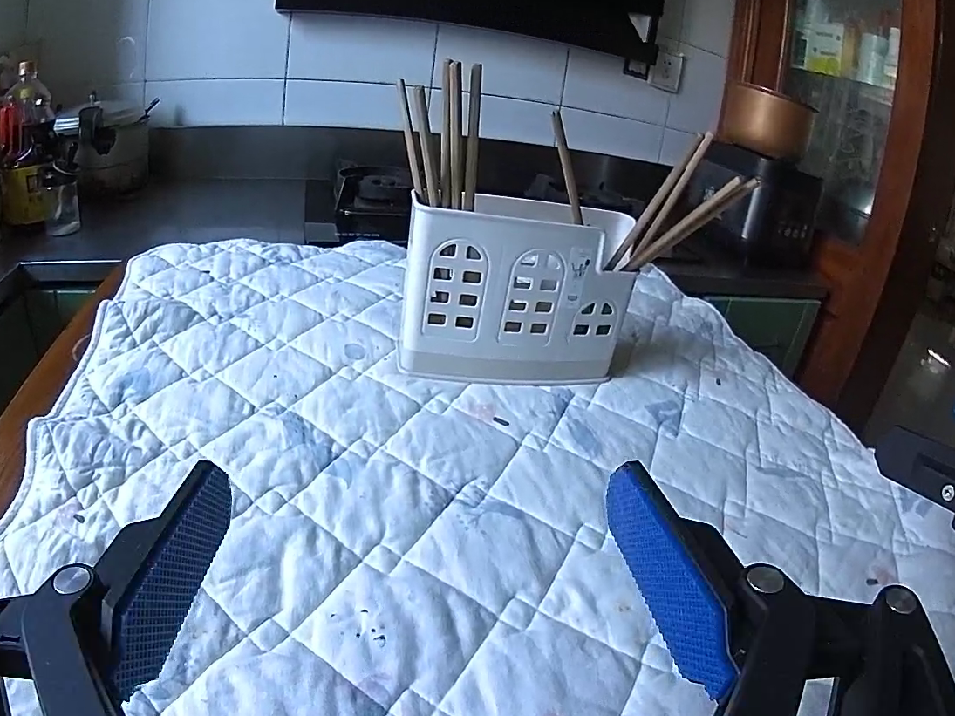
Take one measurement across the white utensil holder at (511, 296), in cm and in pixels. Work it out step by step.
Actual size ~ 15.4 cm
Opposite edges: (509, 382), (527, 200)
Size in the image = sqrt((527 - 509)**2 + (382 - 200)**2) = 183 px
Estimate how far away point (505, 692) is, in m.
0.201
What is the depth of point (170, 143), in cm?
104.7
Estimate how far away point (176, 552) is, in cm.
8.3
